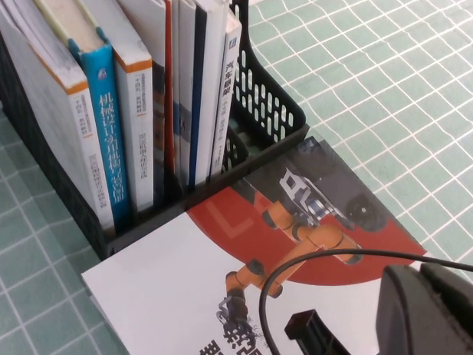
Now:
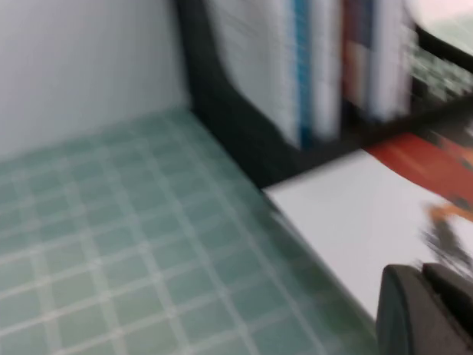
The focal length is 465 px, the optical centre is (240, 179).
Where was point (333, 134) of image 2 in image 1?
[150, 204]
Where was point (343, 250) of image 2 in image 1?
[154, 339]
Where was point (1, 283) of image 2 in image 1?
out of view
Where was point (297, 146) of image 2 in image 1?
[113, 225]
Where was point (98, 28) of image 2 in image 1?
out of view
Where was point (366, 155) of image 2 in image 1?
[186, 217]
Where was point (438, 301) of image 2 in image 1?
on the gripper
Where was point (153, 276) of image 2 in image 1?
out of view
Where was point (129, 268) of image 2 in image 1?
out of view
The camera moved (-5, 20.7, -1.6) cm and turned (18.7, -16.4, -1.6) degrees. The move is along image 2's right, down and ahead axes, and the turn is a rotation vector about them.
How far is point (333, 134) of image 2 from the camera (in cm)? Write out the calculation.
Match in image 1: (150, 204)
Lens distortion: small
Without the rotation = (150, 204) rotated by (-18.7, 16.4, 1.6) degrees = (281, 363)
Parallax in y = 363 - 134 = 229 px
Pixels from centre = 363 - 179 = 184 px
Depth = (focal length * move down - pixels from centre * move ahead) / parallax = (465 * 20.7 - 184 * (-1.6)) / 229 = (9625.5 - (-294.4)) / 229 = 9919.9 / 229 = 43.3 cm
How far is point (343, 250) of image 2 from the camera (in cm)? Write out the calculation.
Match in image 1: (154, 339)
Lens distortion: small
Without the rotation = (154, 339) rotated by (-18.7, 16.4, 1.6) degrees = (278, 534)
Parallax in y = 534 - 250 = 284 px
Pixels from centre = 534 - 179 = 355 px
Depth = (focal length * move down - pixels from centre * move ahead) / parallax = (465 * 20.7 - 355 * (-1.6)) / 284 = (9625.5 - (-568)) / 284 = 10193.5 / 284 = 35.9 cm
